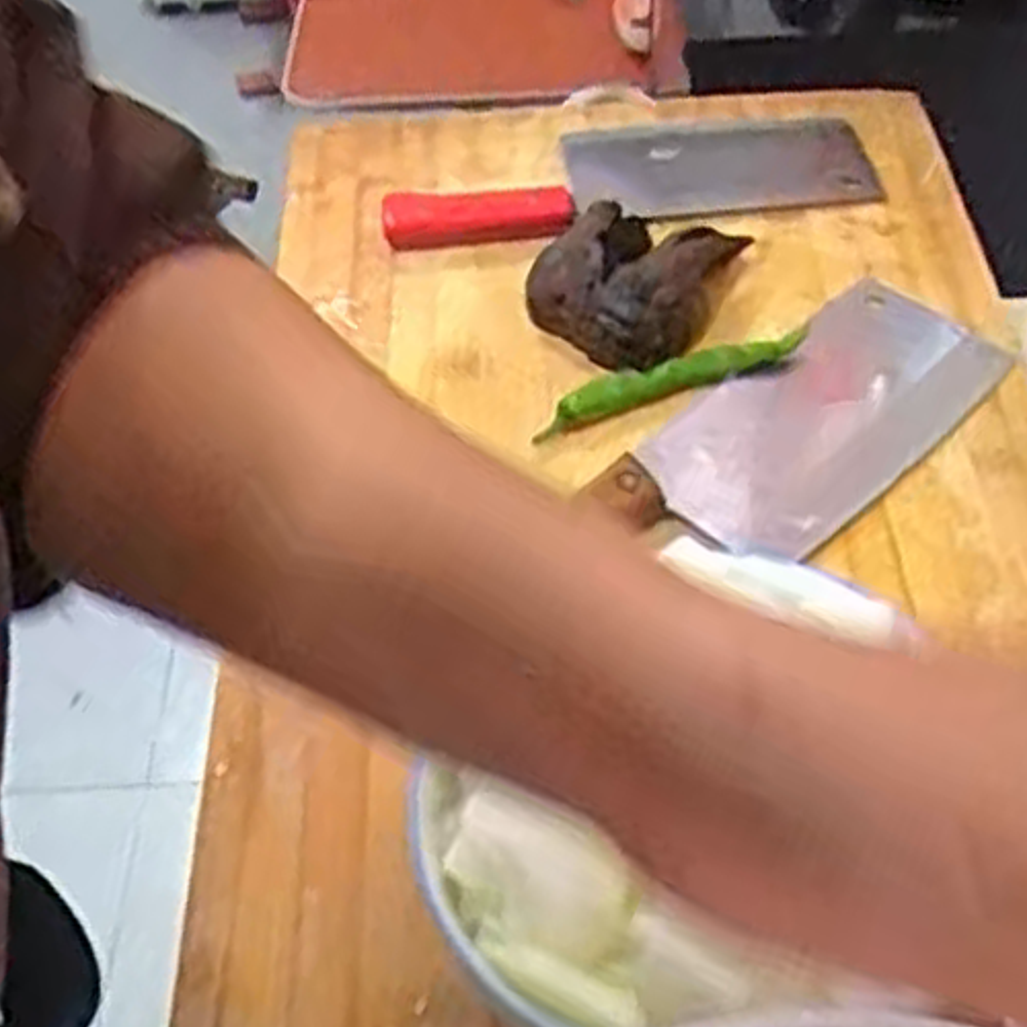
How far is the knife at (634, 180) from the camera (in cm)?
78.2
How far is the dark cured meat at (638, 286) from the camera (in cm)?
69.7
